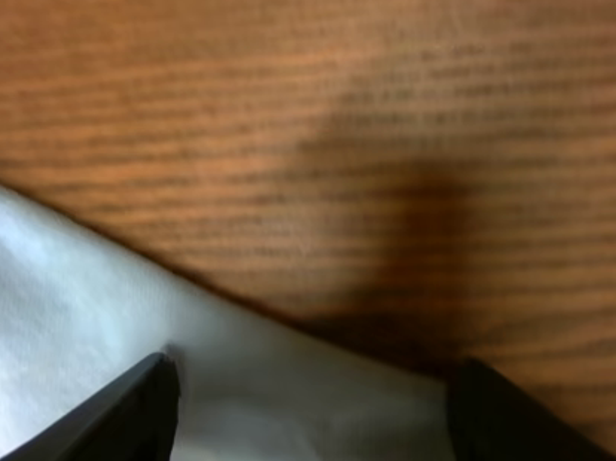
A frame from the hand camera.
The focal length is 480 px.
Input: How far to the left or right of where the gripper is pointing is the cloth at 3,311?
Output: Left: 7.3 cm.
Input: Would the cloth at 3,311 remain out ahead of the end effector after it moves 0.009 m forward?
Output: Yes.
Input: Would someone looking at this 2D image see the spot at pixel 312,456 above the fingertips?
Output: No.
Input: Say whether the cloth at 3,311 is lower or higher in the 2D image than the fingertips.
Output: Higher.
